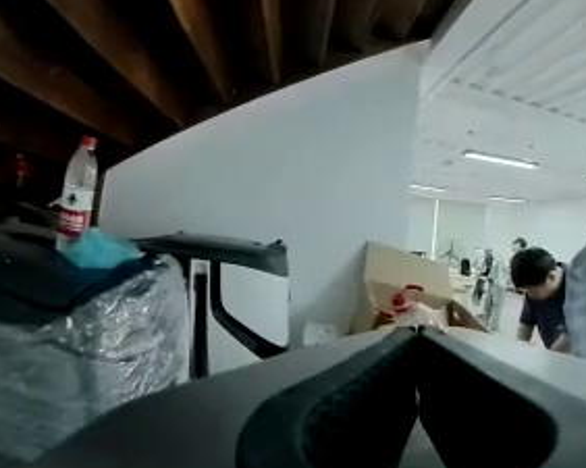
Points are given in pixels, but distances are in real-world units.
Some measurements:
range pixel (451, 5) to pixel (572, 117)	2296 millimeters
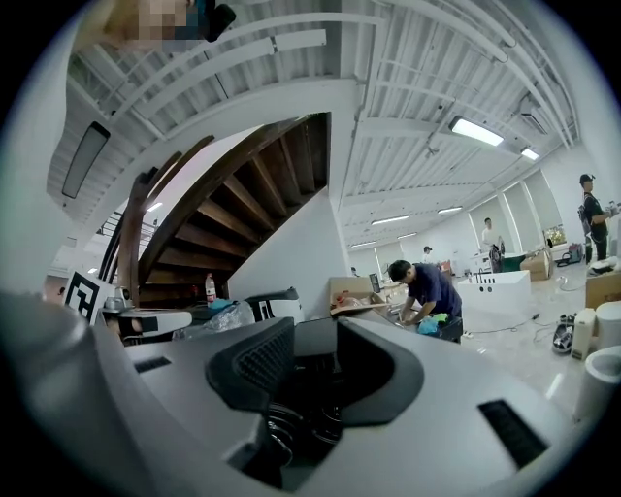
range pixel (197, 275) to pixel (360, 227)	3817 millimeters
